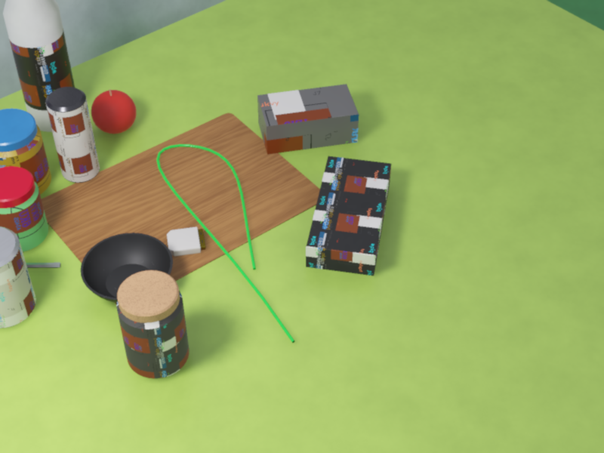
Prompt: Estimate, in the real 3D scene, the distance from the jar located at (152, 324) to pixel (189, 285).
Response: roughly 18 centimetres

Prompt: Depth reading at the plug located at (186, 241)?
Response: I'd say 128 centimetres.

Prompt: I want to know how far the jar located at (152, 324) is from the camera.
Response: I'd say 107 centimetres.

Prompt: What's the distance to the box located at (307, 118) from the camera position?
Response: Roughly 139 centimetres from the viewpoint.

